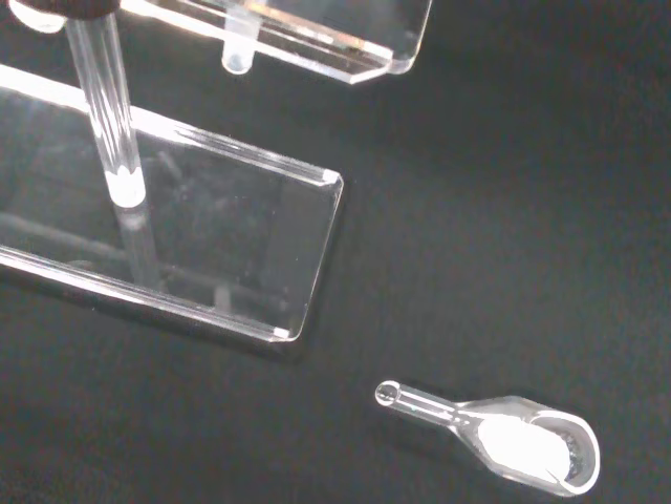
Which is farther away in this picture, the surface at (338, 257) or the surface at (647, 172)? Reply in plain English.
=> The surface at (647, 172) is further.
Estimate depth: the surface at (39, 354). Reply in plain English.
=> It's roughly 0.283 m from the lens.
Please compare the surface at (91, 29) and the surface at (181, 74) and say which is nearer to the camera. Reply in plain English.
=> That would be the surface at (91, 29).
How far is the surface at (39, 354) to the surface at (647, 172)? Reply in plain English.
=> I'd say 0.346 m.
I'd like to know the distance between the surface at (91, 29) and the surface at (415, 268). Reply in plain English.
=> About 0.191 m.
Give me the direct distance from the surface at (607, 398) to the surface at (181, 74). Reply in plain English.
=> approx 0.282 m
the camera and the surface at (415, 268) less than 0.2 m apart? Reply YES or NO.
=> NO
